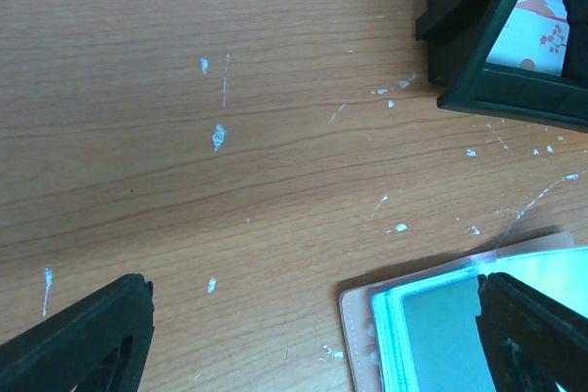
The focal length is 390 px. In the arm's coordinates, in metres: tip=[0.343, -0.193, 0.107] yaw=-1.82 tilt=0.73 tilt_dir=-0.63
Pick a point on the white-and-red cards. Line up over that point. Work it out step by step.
White-and-red cards: at (537, 11)
Going straight down, the gripper lands at: (251, 275)
Gap right in the image ≈ 0.175 m
Gap up in the image ≈ 0.161 m
Image right, in the arm's axes = (cos(yaw), sin(yaw)) = (cos(-1.82), sin(-1.82)) = (-0.247, -0.969)
Image up, in the arm's axes = (-sin(yaw), cos(yaw)) = (0.969, -0.247)
Move = gap right · image right + gap up · image up = 0.175 · (-0.247, -0.969) + 0.161 · (0.969, -0.247) = (0.113, -0.209) m
Target = tip + move = (0.343, -0.193) + (0.113, -0.209) = (0.456, -0.402) m
Distance to move = √(0.113² + (-0.209)²) = 0.238 m
Lined up before moving (within 0.02 m)? 0.238 ≥ 0.02, so no
